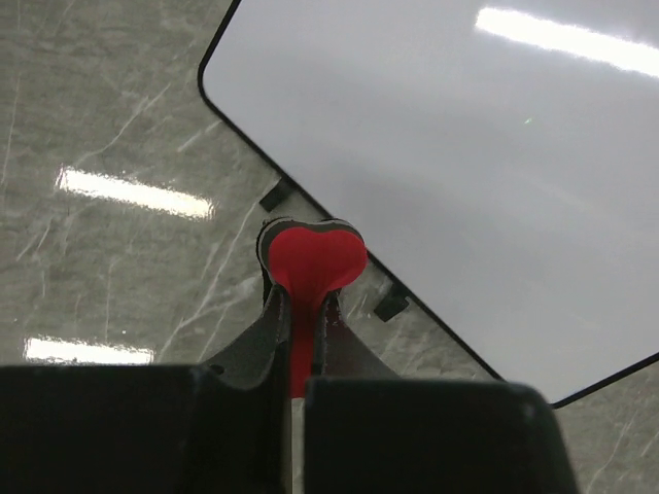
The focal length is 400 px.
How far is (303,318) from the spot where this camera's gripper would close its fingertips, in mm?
38

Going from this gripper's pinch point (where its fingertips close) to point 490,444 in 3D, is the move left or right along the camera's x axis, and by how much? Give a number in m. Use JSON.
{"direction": "right", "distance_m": 0.019}

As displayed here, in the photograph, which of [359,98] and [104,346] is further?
[104,346]

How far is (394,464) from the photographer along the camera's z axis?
0.030 meters

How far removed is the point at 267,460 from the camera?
0.065 m

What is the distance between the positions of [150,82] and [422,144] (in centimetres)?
23.1

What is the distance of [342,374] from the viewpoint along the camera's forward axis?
76 millimetres

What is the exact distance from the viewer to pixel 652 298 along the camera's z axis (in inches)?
11.81

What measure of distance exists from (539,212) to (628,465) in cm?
41.2

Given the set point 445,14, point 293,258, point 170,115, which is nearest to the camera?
point 293,258

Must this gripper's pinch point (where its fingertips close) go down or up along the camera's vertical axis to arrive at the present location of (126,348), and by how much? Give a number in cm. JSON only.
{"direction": "down", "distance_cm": 6.4}

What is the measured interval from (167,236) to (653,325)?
0.394 meters

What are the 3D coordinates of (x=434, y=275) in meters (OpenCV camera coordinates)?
(0.091, 0.022, 0.346)

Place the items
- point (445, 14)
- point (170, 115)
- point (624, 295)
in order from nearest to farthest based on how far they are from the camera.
point (445, 14) → point (624, 295) → point (170, 115)

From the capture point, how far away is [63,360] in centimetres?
31.9

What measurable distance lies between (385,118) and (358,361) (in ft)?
0.788

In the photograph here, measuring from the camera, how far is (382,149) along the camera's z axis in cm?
30.3

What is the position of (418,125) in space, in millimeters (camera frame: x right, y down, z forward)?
(65, -89, 288)

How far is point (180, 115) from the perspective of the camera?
13.51 inches

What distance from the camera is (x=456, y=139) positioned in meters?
0.289

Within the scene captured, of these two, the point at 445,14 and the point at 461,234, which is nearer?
the point at 445,14

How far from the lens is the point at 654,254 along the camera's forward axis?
29.0 cm

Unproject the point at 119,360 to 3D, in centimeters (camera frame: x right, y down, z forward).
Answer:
(-17.2, 9.2, 33.1)

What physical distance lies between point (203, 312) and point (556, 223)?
293 mm

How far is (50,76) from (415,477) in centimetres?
39.5

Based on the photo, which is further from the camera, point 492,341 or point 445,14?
point 492,341

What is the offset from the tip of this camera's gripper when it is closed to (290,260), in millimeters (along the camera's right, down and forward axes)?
(-6, -14, -18)
